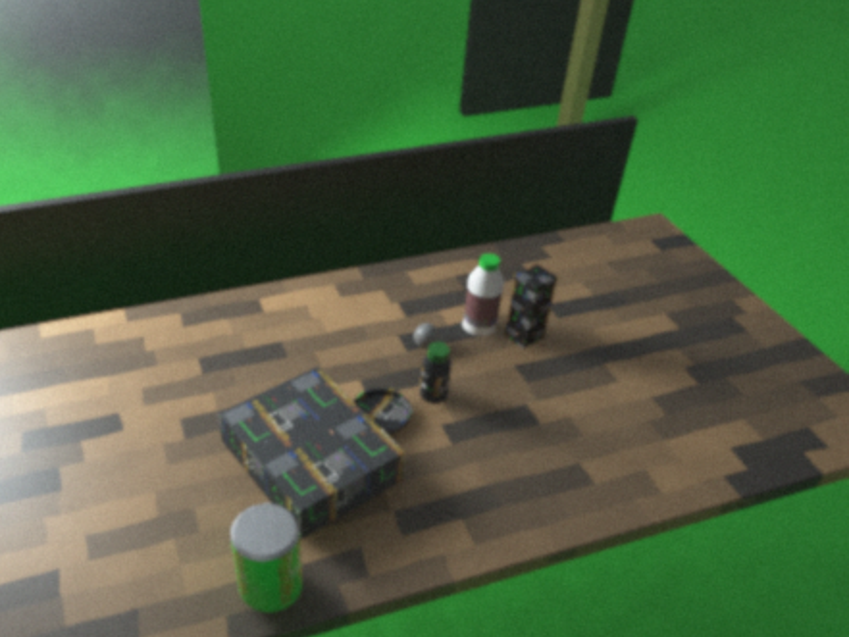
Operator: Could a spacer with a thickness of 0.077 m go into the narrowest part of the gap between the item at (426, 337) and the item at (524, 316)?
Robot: Yes
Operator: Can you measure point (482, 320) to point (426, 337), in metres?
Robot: 0.101
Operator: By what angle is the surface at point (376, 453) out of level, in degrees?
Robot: 1
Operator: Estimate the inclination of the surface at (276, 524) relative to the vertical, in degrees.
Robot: 90
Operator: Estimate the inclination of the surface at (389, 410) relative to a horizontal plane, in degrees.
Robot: 1
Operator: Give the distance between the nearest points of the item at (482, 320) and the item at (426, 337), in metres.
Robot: 0.059
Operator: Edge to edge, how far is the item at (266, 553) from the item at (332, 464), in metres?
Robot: 0.033
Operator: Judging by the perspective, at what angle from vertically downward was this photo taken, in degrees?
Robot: 51
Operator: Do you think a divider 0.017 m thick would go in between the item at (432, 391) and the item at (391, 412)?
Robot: Yes
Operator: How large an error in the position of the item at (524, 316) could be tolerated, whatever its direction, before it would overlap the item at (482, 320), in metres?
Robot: 0.018
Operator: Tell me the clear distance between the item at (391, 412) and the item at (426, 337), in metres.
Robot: 0.108
